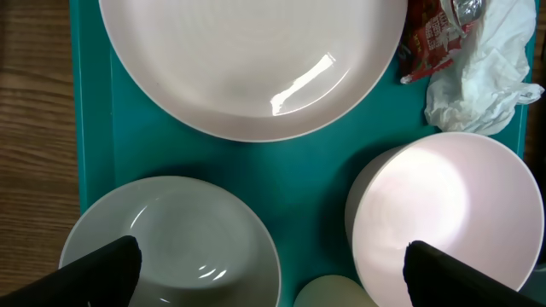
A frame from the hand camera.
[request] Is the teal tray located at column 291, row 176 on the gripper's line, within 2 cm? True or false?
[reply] False
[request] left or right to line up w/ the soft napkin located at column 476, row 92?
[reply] right
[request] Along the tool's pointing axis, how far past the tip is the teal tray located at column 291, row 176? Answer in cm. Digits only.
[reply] 10.0
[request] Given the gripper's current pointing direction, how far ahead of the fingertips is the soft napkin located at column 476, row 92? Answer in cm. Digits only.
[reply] 10.3
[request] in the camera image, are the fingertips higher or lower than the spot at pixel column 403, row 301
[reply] Higher
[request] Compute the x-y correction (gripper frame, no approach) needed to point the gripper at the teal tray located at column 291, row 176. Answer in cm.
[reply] right by 1.3, down by 2.8
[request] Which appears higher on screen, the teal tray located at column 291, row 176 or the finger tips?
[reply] The teal tray located at column 291, row 176
